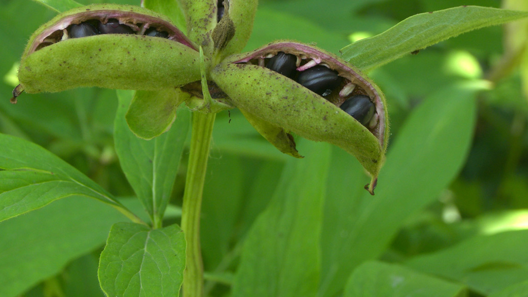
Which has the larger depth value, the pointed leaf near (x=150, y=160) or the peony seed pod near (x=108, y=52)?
The pointed leaf.
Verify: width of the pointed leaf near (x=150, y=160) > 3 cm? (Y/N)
N.
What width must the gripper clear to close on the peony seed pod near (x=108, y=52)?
1.5 cm.
